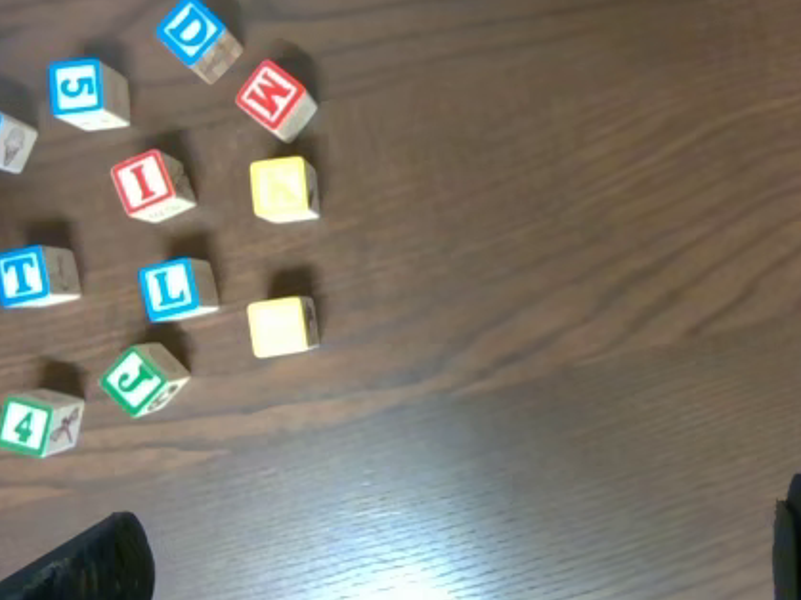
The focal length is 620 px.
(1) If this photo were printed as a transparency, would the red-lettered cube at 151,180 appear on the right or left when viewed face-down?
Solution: Right
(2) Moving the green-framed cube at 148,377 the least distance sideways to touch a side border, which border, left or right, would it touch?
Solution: Left
